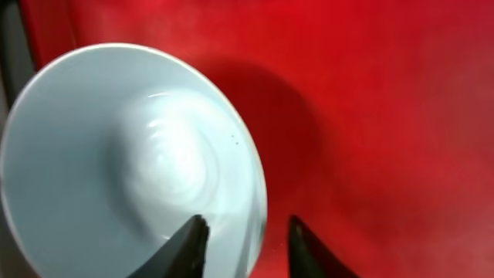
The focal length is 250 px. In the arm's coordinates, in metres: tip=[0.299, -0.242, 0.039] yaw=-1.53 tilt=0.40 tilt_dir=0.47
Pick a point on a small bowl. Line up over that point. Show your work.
Small bowl: at (132, 154)
Where the gripper would land: (259, 194)
Offset right in the picture ≈ -0.076 m
Offset up in the picture ≈ 0.019 m
Picture right, in the arm's axes = (cos(yaw), sin(yaw)) = (cos(-1.53), sin(-1.53)) = (0.041, -0.999)
Picture up, in the arm's axes = (-sin(yaw), cos(yaw)) = (0.999, 0.041)
Move = offset right × picture right + offset up × picture up = -0.076 × (0.041, -0.999) + 0.019 × (0.999, 0.041) = (0.016, 0.077) m
New position = tip + move = (0.299, -0.242) + (0.016, 0.077) = (0.315, -0.165) m
Distance to move = √(0.016² + 0.077²) = 0.079 m
Lined up already (within 0.02 m)? 0.079 ≥ 0.02, so no
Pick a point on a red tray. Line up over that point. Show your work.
Red tray: at (386, 93)
Where the gripper would land: (259, 194)
Offset right in the picture ≈ 0.061 m
Offset up in the picture ≈ 0.055 m
Picture right, in the arm's axes = (cos(yaw), sin(yaw)) = (cos(-1.53), sin(-1.53)) = (0.041, -0.999)
Picture up, in the arm's axes = (-sin(yaw), cos(yaw)) = (0.999, 0.041)
Move = offset right × picture right + offset up × picture up = 0.061 × (0.041, -0.999) + 0.055 × (0.999, 0.041) = (0.057, -0.059) m
New position = tip + move = (0.299, -0.242) + (0.057, -0.059) = (0.356, -0.301) m
Distance to move = √(0.057² + (-0.059)²) = 0.082 m
Lined up already (within 0.02 m)? 0.082 ≥ 0.02, so no
